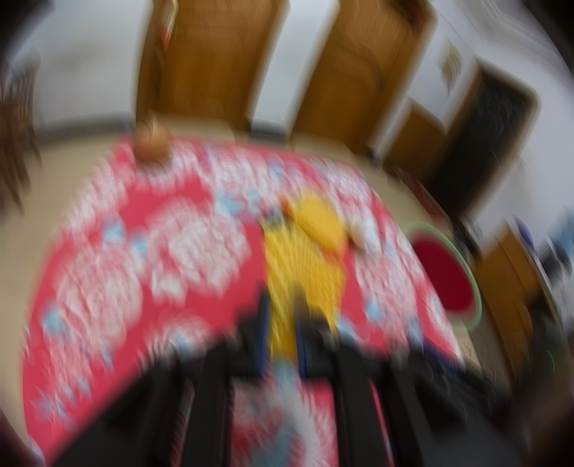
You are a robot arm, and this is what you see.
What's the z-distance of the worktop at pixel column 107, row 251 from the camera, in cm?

18.3 centimeters.

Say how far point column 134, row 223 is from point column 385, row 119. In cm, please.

234.7 centimeters.

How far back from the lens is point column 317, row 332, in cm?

7.9 centimeters.

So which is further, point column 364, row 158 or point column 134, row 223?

Point column 364, row 158.

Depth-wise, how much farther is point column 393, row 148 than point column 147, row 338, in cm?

201.5 centimeters.

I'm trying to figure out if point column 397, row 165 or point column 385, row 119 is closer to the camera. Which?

Point column 385, row 119.

